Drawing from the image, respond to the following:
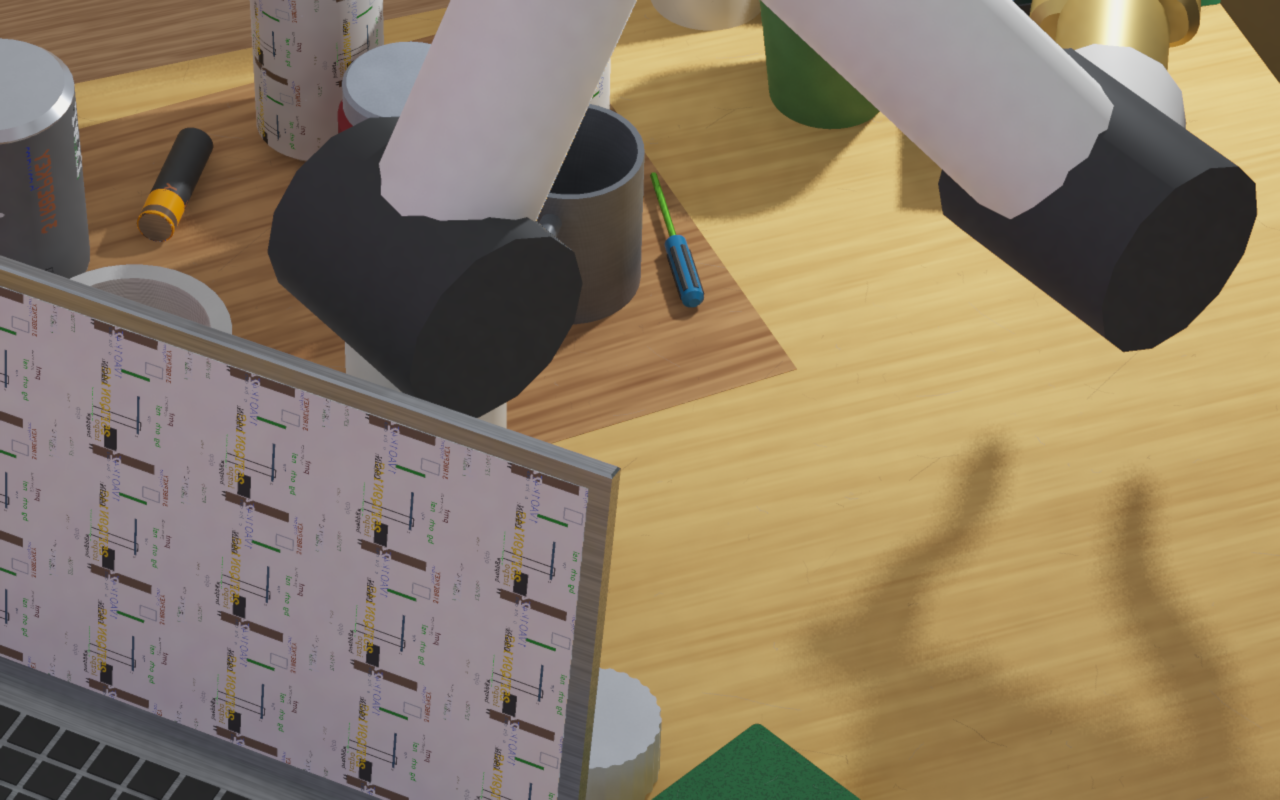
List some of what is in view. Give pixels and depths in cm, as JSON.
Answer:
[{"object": "battery", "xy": [175, 184], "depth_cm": 193.5}]

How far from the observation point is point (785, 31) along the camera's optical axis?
1.964 meters

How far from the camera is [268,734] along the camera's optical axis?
1666 millimetres

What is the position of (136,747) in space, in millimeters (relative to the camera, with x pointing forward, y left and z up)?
(1686, 209, -144)

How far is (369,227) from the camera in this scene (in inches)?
63.18

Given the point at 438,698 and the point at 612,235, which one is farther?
the point at 612,235

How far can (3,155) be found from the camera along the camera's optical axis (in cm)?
182.4

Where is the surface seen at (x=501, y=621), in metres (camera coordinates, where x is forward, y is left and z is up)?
(1.580, 0.054, -0.086)

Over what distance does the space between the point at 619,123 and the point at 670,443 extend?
0.512ft

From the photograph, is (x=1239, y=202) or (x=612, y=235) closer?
(x=1239, y=202)

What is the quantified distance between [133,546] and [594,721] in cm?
20.3

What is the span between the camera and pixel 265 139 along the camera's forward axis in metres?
1.976

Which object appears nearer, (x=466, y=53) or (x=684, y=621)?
(x=466, y=53)

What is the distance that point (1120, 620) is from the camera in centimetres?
176.7

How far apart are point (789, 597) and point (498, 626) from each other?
0.226 meters

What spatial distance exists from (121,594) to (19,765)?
0.279ft

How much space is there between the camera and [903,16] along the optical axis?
1571 millimetres

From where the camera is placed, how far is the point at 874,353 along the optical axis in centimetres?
188.7
